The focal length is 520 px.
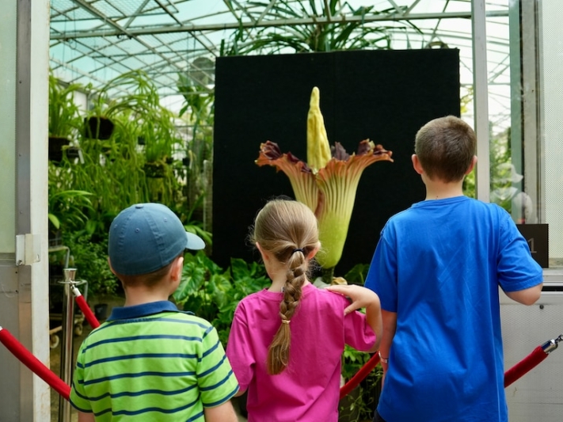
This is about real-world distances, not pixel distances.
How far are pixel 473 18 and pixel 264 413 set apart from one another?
1306 millimetres

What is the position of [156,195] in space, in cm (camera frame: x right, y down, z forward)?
(-124, -16, 511)

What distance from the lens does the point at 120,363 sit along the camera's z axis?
866mm

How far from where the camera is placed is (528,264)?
41.1 inches

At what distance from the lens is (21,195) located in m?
1.76

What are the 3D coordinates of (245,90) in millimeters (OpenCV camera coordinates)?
(-235, -776, 3331)

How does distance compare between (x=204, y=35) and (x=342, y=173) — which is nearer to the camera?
(x=342, y=173)

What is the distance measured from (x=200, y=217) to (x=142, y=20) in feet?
9.43

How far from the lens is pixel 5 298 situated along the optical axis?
176 cm

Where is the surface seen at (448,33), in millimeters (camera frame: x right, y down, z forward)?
(2105, -2235, 6493)

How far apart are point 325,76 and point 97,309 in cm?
266

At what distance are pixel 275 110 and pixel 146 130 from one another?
6.34 feet

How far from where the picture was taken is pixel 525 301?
1.04 meters

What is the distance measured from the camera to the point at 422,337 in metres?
1.04

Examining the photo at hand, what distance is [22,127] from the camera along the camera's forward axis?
1.75 m

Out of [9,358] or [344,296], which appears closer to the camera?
[344,296]

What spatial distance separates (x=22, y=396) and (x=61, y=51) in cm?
746

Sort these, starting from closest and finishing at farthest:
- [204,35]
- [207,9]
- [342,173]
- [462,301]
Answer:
[462,301] < [342,173] < [207,9] < [204,35]

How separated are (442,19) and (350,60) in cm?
298

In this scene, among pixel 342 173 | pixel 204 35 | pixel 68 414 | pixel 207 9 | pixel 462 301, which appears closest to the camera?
pixel 462 301

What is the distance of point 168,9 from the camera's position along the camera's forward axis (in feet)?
19.8

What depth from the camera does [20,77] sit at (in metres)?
1.75

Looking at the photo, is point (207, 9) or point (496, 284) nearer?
point (496, 284)
